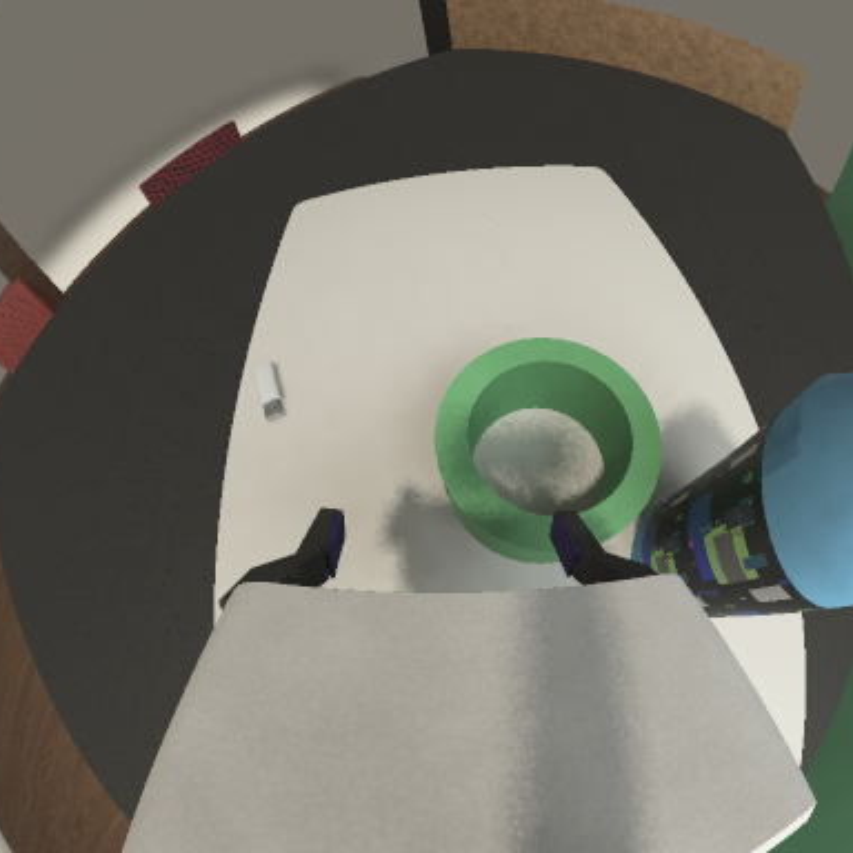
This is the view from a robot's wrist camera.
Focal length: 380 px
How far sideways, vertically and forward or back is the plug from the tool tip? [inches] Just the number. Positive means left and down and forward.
4.4, -0.2, 5.6
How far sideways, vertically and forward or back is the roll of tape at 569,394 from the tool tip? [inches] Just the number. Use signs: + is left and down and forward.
-2.8, -0.6, 3.7
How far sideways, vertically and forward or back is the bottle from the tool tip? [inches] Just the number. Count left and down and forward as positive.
-3.2, -1.4, -1.9
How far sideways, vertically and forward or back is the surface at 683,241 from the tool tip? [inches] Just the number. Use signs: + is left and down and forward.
-9.4, -5.3, 8.8
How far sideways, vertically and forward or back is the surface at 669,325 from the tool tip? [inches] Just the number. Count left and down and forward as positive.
-6.8, -2.1, 5.8
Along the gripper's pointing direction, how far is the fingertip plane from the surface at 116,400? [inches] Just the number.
7.3
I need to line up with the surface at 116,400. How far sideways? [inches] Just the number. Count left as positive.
12.2
